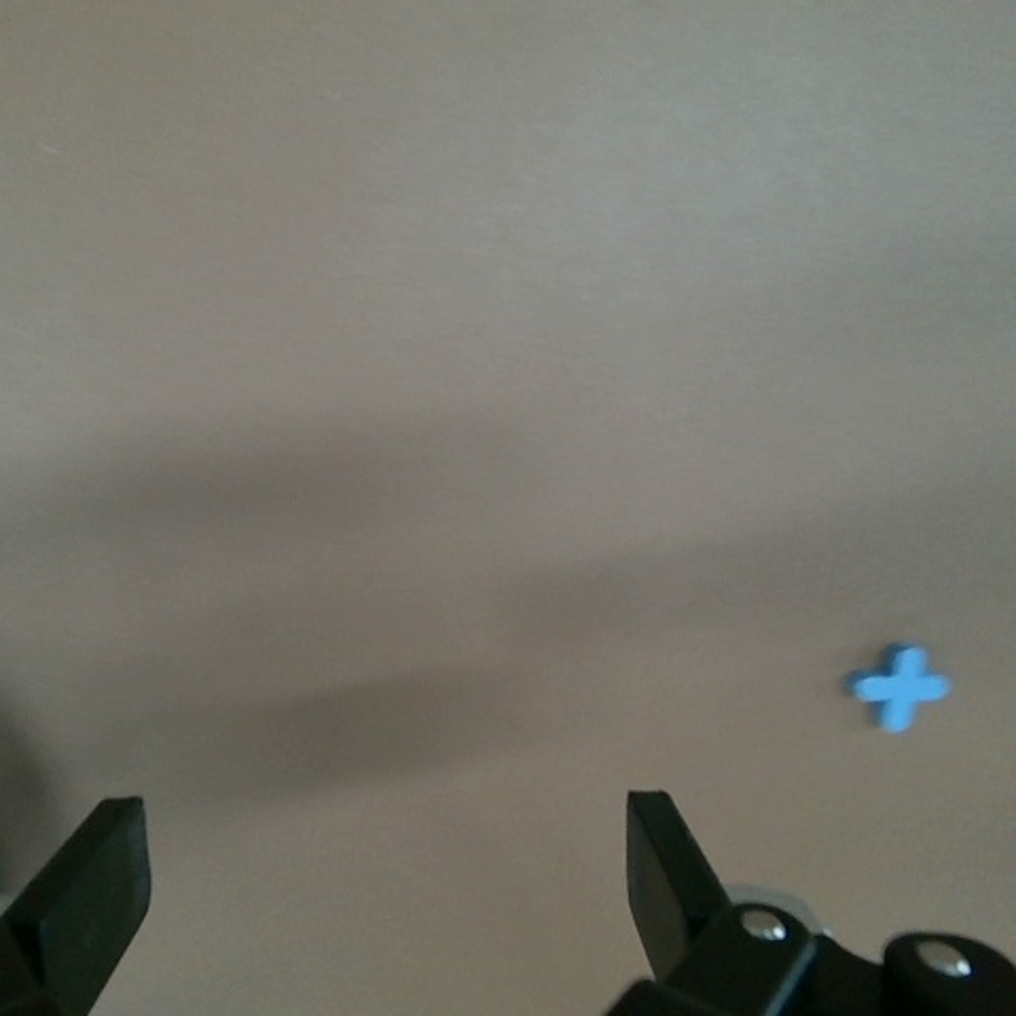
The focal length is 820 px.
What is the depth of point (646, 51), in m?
0.236
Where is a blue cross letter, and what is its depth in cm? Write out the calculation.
Position in the image: (900, 688)
Edge pixels: (870, 708), (928, 659)
Span in the image = sqrt((928 - 870)^2 + (708 - 659)^2) = 76 px
Physical span: about 2.5 cm
Depth = focal length * physical span / span in the image = 820 * 2.5 / 76 = 27.0 cm
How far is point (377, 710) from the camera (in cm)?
27.7
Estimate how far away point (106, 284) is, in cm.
24.7
